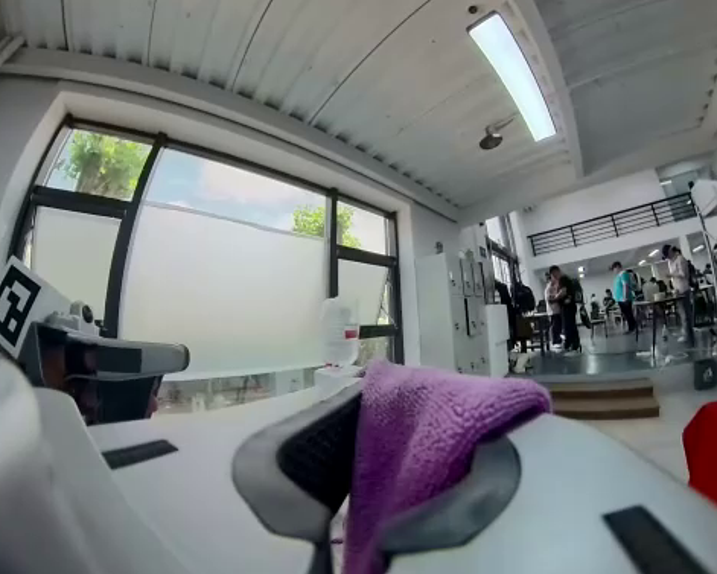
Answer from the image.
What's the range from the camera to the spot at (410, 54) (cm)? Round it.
108 centimetres

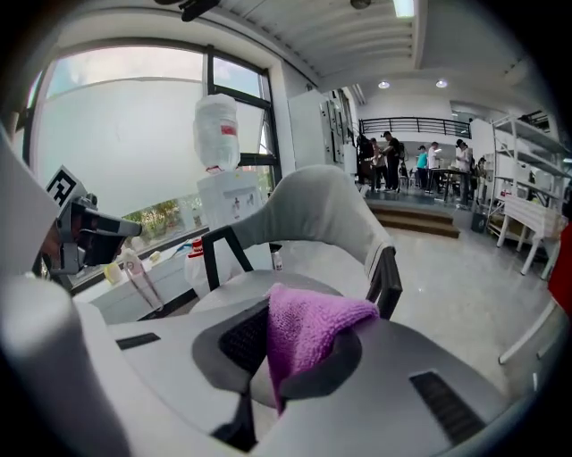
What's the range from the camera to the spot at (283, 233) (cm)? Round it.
53 centimetres

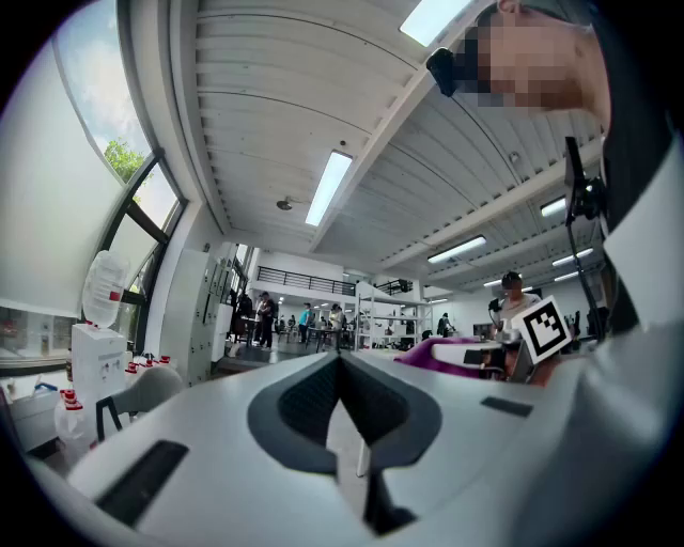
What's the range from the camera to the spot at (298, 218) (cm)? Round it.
266 centimetres

